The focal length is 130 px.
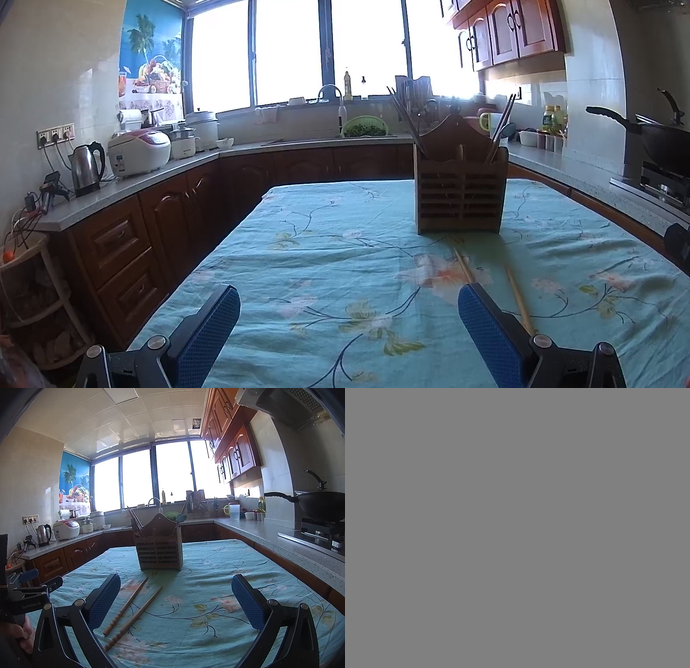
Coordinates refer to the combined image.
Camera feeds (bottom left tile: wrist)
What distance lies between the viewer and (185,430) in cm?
162.3

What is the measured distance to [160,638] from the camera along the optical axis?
159mm

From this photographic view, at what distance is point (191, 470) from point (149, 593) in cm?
215.3

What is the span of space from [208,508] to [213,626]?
5.816ft

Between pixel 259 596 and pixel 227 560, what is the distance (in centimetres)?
39.6

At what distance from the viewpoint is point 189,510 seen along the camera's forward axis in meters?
1.830

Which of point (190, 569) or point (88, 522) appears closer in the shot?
point (190, 569)

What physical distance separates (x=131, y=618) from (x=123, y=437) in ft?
7.681

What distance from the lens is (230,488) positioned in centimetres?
203.7

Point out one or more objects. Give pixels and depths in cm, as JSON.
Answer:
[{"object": "wooden utensil holder", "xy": [160, 549], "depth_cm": 41.2}, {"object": "teal floral tablecloth", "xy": [215, 560], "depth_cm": 45.0}]

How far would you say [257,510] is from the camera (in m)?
1.010

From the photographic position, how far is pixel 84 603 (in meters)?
0.057

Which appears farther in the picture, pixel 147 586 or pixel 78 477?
pixel 78 477

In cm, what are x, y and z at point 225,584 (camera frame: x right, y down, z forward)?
(12.6, 12.0, 29.5)

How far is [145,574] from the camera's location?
1.328 feet

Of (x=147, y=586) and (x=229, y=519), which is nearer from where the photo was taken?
(x=147, y=586)

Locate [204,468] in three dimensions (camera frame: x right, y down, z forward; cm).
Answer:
(49.7, -113.0, 201.0)

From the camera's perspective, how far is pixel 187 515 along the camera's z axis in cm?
186.1
